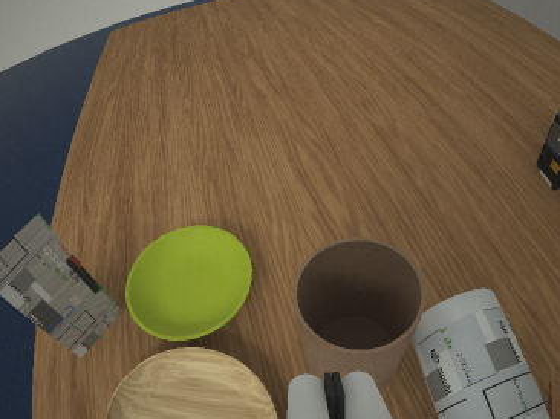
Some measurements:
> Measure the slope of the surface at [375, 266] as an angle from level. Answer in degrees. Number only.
90
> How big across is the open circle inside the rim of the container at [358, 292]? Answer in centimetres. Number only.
6.3
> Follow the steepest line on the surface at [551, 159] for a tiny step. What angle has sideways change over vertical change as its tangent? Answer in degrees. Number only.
0
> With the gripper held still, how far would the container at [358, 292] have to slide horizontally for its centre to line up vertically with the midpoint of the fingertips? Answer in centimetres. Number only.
6.3
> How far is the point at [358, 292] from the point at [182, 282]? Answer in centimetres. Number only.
15.1
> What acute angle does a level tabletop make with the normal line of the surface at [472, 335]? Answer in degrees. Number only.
77
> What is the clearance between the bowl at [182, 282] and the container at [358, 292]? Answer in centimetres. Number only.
5.3
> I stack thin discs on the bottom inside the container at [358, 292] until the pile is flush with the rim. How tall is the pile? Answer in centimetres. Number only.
9.5
